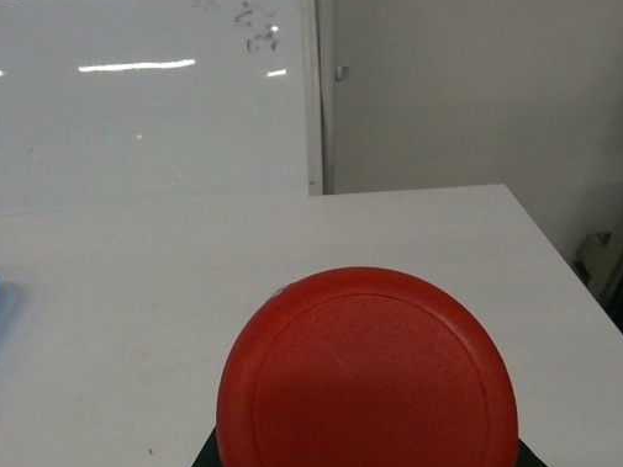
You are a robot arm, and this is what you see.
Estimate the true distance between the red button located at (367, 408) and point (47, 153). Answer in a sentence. The direct distance between the red button located at (367, 408) and point (47, 153) works out to 68.1 centimetres.
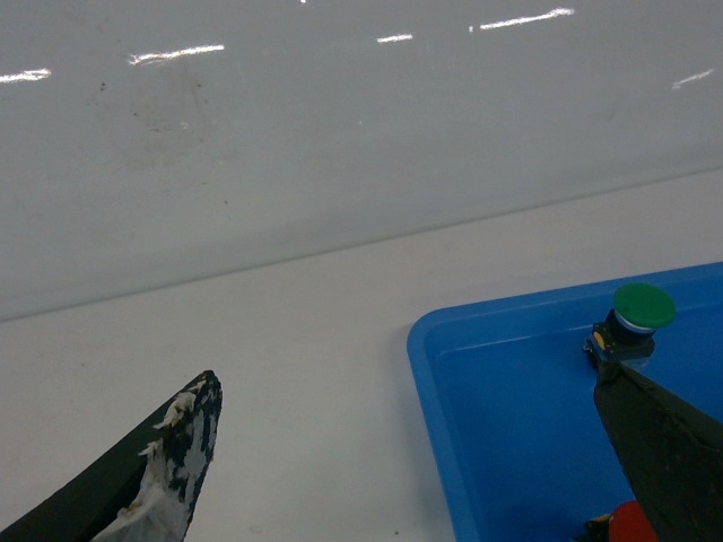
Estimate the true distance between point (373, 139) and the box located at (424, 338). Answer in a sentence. The direct distance between point (373, 139) and the box located at (424, 338) works out to 20.9 centimetres.
